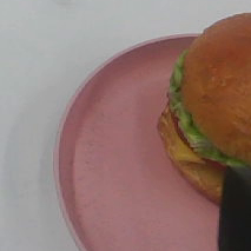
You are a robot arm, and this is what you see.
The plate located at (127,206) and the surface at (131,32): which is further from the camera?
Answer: the surface at (131,32)
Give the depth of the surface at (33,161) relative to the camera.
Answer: around 40 cm
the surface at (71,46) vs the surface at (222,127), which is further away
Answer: the surface at (71,46)
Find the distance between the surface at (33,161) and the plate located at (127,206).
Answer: around 7 cm
